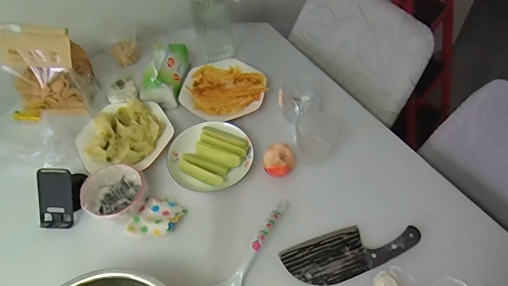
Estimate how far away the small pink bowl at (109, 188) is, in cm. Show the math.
Opposite edges: (80, 190), (148, 190)
Physical span ≈ 13.1 cm
Span in the image = 148 - 80 = 68 px
Focal length ≈ 370 px
Distance from the camera = focal length × physical span / span in the image = 370 × 13.1 / 68 = 71.3 cm
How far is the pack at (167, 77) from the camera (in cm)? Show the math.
Opposite edges: (183, 43), (164, 107)
Physical span ≈ 16.5 cm
Span in the image = √((183 - 164)² + (107 - 43)²) = 67 px
Distance from the camera = focal length × physical span / span in the image = 370 × 16.5 / 67 = 91.1 cm
